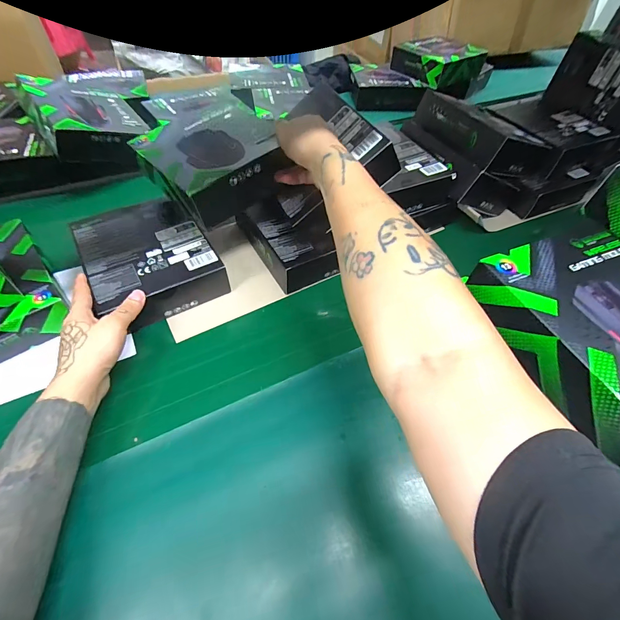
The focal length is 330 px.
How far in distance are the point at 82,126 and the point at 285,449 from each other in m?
0.591

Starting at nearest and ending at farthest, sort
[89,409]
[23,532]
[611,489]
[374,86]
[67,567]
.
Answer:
[611,489]
[23,532]
[67,567]
[89,409]
[374,86]

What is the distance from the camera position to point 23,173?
21.75 inches

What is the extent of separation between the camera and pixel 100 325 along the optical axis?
0.343 metres

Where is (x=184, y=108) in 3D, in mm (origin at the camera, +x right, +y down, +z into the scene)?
(-251, -404, 665)

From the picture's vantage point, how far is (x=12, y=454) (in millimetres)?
259

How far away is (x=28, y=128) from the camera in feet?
1.936

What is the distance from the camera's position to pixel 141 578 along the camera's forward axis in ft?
0.909

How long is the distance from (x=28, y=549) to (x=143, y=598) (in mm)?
98

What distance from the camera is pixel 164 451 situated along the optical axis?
13.09 inches

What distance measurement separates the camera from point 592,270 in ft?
0.971

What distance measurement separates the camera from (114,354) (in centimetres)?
34.0

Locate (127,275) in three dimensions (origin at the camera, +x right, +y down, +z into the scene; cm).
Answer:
(-22.8, -4.3, 41.6)

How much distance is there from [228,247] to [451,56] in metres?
0.715

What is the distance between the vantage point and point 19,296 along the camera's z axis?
38.0 centimetres

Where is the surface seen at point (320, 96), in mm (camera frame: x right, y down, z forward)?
(15, -302, 470)

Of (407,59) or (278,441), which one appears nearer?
(278,441)

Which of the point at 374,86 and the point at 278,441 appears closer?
the point at 278,441

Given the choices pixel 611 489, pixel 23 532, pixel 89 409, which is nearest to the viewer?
pixel 611 489

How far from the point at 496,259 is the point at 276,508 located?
32.0cm

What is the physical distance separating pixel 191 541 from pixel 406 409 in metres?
0.242

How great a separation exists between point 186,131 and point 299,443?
1.408 feet

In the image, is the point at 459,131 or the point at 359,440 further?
the point at 459,131
